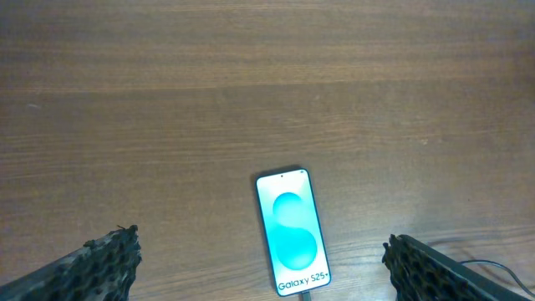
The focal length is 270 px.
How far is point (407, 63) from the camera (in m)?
0.441
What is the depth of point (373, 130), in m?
0.413
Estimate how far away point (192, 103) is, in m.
0.376
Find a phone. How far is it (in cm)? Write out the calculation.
Position in the image: (299, 263)
Opposite edges: (266, 237), (320, 226)
Span in the image = sqrt((320 - 266)^2 + (237 - 226)^2) = 55 px
Actual span ≈ 7.4 cm
Distance from the camera = focal length * actual span / span in the image = 270 * 7.4 / 55 = 36.3 cm
